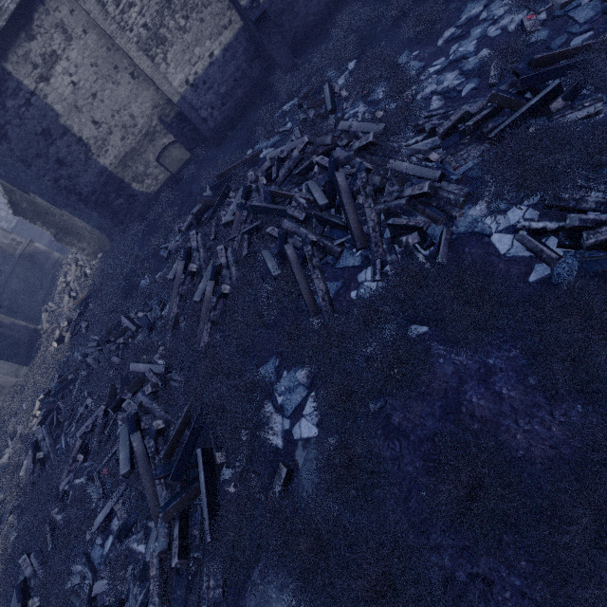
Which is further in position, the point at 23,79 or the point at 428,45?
the point at 23,79

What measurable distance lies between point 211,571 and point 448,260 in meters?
5.76

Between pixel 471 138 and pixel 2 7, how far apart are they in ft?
48.1

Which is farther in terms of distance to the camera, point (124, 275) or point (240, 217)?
point (124, 275)

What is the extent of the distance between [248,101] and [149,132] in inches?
179

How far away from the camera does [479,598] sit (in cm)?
298

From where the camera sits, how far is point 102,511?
6.59 m

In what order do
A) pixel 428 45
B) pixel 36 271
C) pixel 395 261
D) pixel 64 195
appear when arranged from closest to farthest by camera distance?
pixel 395 261 → pixel 428 45 → pixel 64 195 → pixel 36 271

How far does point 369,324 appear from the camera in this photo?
4703mm

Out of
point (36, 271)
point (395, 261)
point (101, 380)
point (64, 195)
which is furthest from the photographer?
point (36, 271)

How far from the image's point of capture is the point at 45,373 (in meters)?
12.7

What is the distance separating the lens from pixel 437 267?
14.4ft

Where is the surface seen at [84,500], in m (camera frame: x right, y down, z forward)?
(-4.98, 4.48, 6.91)

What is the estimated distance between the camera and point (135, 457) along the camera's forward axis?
6680 mm

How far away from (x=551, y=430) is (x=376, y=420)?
75.6 inches

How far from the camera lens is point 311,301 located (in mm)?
5836

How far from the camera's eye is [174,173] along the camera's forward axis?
15070 mm

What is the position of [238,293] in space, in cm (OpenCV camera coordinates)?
(-152, -23, 712)

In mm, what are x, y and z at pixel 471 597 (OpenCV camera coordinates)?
(1621, 2826, 2922)

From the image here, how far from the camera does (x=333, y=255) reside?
6195 millimetres

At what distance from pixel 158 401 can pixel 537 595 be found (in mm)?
6847

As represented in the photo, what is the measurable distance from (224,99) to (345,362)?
13.3m

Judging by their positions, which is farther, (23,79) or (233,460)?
(23,79)
